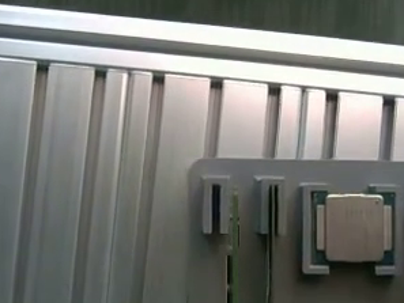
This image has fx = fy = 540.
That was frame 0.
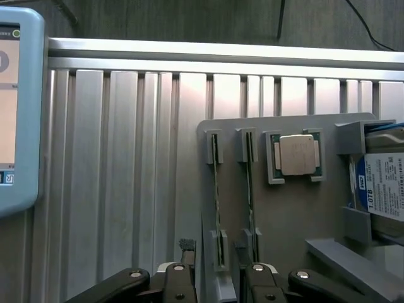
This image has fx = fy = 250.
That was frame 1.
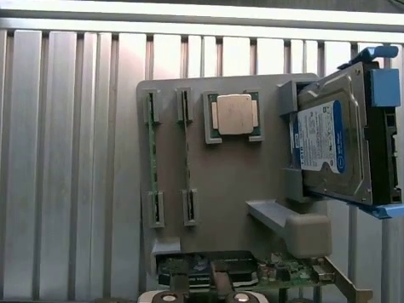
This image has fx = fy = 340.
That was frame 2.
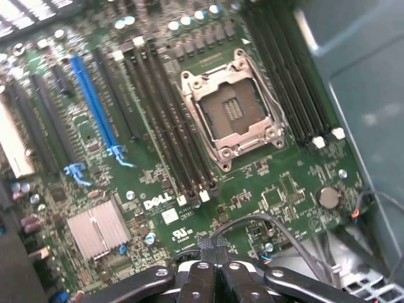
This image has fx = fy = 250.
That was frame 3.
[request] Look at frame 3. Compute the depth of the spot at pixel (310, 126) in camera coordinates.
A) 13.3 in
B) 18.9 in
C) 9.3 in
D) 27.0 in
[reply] C
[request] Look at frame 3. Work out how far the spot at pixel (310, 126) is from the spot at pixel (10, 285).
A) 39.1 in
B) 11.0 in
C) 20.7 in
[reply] B
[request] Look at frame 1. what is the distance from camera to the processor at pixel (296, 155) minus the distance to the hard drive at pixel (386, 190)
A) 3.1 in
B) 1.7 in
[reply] B
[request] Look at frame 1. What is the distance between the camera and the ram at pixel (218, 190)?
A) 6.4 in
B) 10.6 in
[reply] B
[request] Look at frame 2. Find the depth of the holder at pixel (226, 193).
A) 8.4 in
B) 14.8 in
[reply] B
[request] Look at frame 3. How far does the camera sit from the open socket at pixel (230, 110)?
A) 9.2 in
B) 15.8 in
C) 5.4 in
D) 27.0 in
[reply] A
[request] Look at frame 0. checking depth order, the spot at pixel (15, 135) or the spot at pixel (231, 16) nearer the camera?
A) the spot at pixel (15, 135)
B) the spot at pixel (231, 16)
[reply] A
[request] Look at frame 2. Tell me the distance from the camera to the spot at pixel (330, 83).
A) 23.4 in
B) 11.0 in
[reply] B
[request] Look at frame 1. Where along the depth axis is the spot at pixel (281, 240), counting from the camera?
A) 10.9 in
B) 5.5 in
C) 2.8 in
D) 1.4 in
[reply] A
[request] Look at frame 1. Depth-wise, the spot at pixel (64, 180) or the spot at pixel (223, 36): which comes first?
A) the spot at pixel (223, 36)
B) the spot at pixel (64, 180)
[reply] B
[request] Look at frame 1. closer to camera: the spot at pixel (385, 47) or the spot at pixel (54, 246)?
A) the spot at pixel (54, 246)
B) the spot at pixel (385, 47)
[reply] A
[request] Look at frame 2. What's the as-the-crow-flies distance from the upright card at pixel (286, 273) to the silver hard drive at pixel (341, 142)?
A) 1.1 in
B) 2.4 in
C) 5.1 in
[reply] C
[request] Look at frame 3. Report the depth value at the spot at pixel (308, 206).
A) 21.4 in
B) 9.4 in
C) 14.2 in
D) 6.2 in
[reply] B
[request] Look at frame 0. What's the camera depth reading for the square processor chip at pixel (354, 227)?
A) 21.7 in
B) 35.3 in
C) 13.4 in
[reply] C
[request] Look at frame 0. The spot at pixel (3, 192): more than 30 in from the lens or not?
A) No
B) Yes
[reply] A
